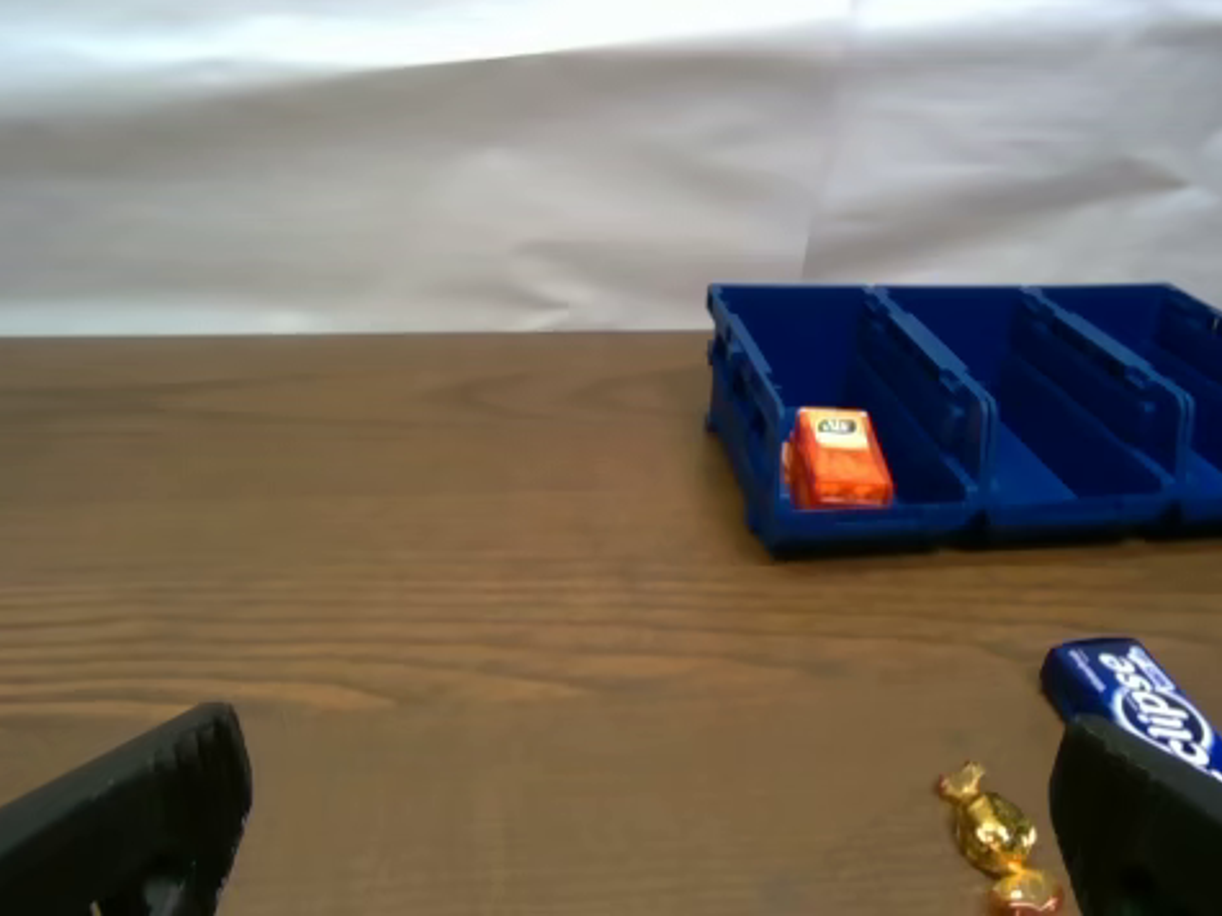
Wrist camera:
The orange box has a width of 44 millimeters.
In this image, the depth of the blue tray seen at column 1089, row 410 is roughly 440 millimeters.
